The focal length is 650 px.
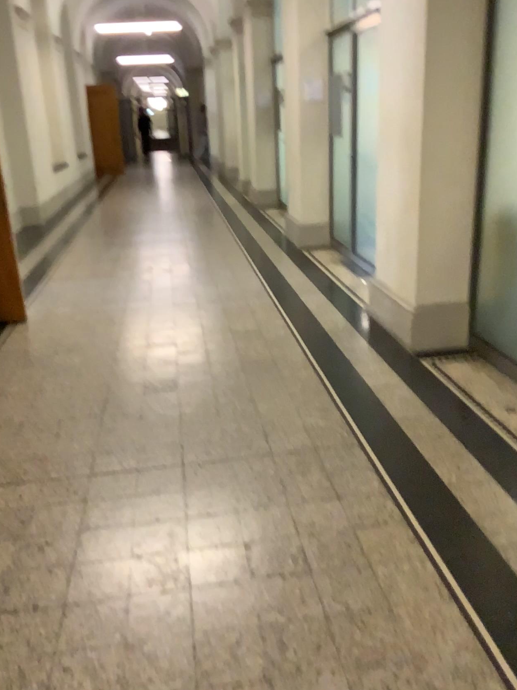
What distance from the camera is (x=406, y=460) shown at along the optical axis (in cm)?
284

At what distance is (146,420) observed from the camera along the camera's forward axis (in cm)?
333

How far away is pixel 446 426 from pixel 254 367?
127 centimetres

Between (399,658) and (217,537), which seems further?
(217,537)

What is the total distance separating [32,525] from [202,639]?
0.92 m

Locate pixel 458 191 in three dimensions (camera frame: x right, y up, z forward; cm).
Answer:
(117, 90, 382)

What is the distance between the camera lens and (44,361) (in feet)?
13.9

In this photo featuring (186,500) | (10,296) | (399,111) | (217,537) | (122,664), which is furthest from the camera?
(10,296)

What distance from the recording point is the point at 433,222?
3844 millimetres

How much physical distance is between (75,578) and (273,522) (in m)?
0.73

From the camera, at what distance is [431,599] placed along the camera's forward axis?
80.7 inches

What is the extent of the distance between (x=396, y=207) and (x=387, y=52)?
3.02 ft

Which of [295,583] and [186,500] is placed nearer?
[295,583]

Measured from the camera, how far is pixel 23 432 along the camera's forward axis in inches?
129

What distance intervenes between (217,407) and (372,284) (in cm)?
198

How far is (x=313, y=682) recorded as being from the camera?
69.7 inches

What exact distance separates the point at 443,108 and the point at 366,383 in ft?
5.23

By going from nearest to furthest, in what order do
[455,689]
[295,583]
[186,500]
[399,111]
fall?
[455,689] < [295,583] < [186,500] < [399,111]

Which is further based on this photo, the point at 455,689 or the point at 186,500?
the point at 186,500

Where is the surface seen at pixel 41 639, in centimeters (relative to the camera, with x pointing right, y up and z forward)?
(-65, -88, 196)

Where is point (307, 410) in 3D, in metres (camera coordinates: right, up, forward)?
(0.25, -0.34, 3.37)

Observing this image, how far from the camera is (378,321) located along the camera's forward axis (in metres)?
4.65

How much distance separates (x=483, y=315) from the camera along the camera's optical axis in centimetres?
402
